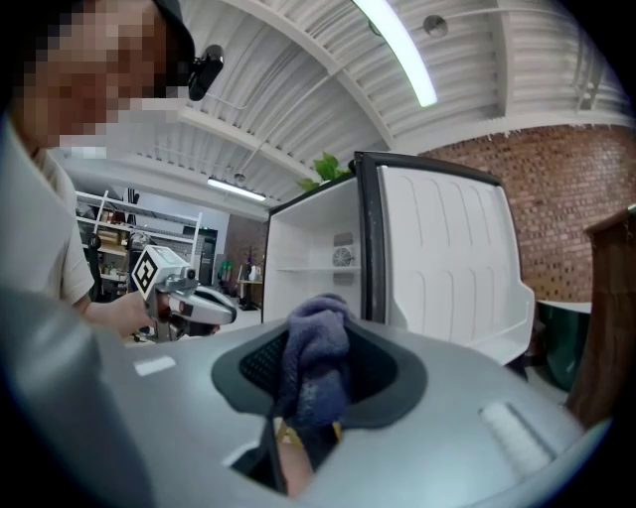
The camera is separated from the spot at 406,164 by 24.5cm.
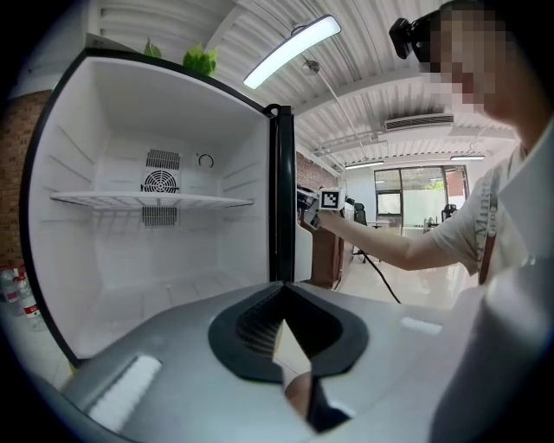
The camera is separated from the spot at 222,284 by 31.6cm.
